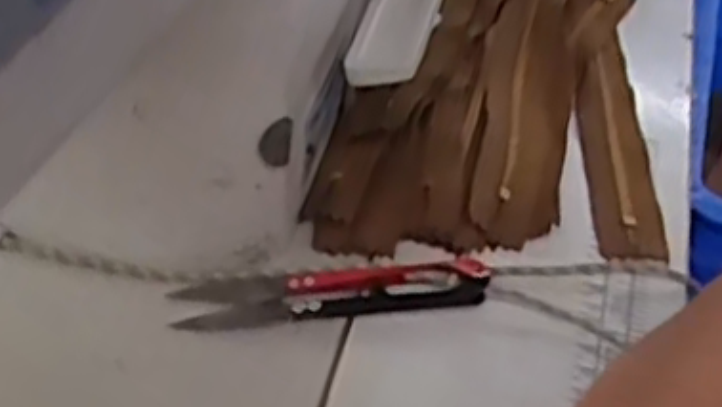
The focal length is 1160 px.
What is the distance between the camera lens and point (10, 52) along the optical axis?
186 millimetres

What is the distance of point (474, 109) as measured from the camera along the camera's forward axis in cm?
45.1

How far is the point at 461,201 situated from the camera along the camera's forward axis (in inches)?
16.43

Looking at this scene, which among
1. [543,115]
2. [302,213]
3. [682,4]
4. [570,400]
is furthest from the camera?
[682,4]

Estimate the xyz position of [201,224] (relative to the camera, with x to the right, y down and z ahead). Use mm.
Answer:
(-53, 7, 385)

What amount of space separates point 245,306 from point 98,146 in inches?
2.85

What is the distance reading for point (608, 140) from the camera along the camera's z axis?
0.471 meters

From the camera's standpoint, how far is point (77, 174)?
37.8cm

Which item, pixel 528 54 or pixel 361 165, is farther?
pixel 528 54

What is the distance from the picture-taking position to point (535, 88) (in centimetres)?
46.2

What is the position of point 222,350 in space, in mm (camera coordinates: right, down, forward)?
(-45, 47, 376)

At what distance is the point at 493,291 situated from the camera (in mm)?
396

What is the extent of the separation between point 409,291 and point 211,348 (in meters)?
0.069

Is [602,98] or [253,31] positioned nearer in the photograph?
[253,31]

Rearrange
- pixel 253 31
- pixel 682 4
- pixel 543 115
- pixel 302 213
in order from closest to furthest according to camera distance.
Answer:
1. pixel 253 31
2. pixel 302 213
3. pixel 543 115
4. pixel 682 4

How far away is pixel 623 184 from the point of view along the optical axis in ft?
1.478

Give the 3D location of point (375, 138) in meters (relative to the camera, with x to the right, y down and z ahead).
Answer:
(0.005, -0.024, 0.433)

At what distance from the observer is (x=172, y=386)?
364 millimetres

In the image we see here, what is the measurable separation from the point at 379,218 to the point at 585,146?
0.101 metres

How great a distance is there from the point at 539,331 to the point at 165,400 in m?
0.126

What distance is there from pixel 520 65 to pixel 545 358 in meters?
0.134

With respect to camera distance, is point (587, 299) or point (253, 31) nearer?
point (253, 31)

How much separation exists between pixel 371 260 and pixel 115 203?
92mm
